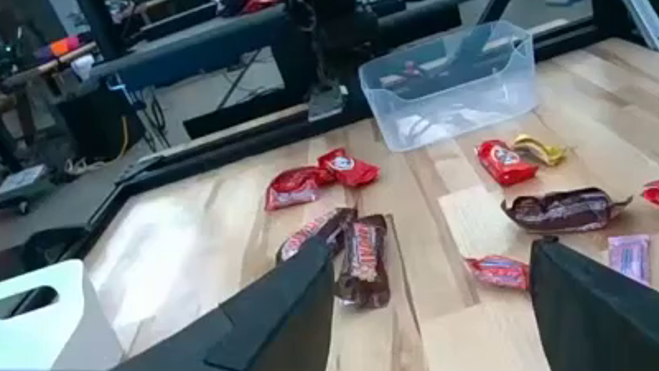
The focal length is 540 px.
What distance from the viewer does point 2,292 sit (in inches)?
17.37

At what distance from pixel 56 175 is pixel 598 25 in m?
4.836

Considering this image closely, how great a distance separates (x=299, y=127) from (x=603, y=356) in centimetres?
69.1

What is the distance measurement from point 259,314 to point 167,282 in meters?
0.477

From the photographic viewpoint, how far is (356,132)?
700 mm

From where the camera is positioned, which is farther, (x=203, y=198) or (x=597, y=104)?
(x=203, y=198)

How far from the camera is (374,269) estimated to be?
0.392 m

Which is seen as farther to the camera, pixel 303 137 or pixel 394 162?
pixel 303 137

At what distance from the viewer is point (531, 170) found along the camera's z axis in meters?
0.452

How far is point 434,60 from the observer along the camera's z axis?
711mm

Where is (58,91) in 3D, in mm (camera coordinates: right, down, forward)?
(-2433, -855, 5057)

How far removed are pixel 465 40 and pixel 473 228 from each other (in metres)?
0.369

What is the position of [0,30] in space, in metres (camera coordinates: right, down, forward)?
(-2.501, -1.191, 4.300)

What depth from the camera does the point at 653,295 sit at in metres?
0.075

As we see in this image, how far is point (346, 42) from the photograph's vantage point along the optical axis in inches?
27.07

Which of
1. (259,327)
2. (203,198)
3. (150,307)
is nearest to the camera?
(259,327)

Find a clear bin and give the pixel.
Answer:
(448, 81)

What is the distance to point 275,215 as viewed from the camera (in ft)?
1.866
